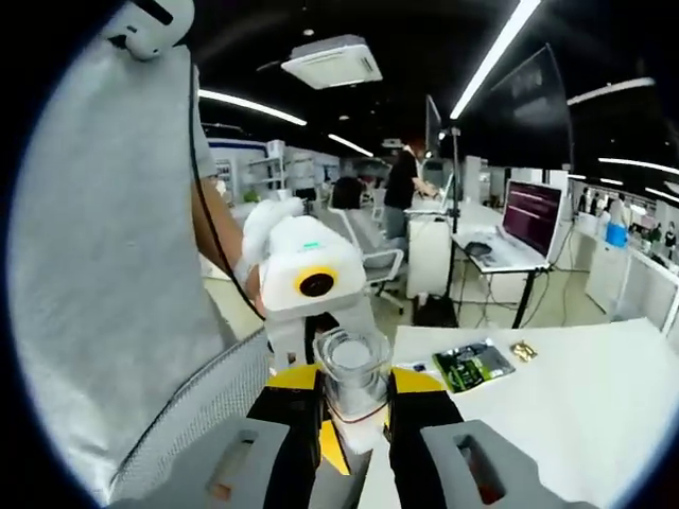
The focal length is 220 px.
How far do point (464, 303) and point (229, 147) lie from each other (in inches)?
202.57

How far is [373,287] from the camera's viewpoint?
1.833 m

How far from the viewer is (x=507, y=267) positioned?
523 millimetres

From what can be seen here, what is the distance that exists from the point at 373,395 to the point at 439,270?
1.804 metres

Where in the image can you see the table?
(573, 403)

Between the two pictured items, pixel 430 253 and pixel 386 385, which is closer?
pixel 386 385

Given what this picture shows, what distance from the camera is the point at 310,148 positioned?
5205 millimetres

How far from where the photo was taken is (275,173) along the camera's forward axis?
473.8 centimetres

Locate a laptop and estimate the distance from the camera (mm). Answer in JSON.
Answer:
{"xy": [530, 218], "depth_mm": 572}

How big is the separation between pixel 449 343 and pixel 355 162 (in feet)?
17.880

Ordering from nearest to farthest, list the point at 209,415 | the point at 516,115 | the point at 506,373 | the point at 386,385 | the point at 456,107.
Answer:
the point at 386,385
the point at 209,415
the point at 506,373
the point at 516,115
the point at 456,107

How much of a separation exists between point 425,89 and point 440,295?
122.99 inches

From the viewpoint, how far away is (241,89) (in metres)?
2.424

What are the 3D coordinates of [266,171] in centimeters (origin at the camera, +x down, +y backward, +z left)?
(-230.2, -478.9, 210.4)

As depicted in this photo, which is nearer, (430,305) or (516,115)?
(516,115)

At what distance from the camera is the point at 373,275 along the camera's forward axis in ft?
5.412

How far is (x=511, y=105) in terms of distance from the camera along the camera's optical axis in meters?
0.468

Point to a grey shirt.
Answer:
(106, 244)

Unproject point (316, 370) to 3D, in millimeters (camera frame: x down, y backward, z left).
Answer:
(47, -93, 17)

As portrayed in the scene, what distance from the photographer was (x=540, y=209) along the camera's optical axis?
514 mm
